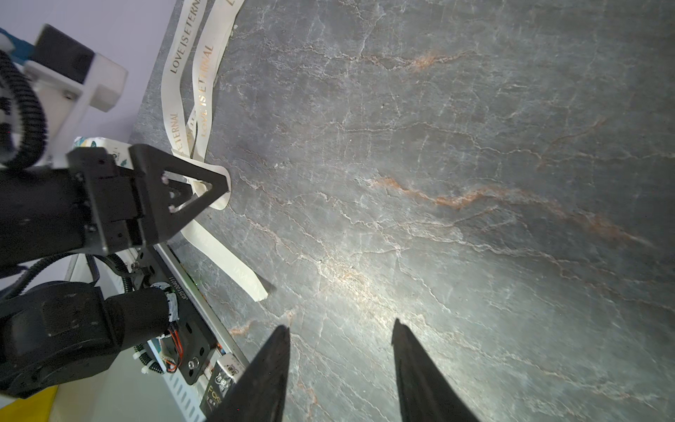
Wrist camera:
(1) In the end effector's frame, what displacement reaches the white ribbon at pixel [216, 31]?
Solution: Left: 16.2 cm, up: 13.7 cm and forward: 31.9 cm
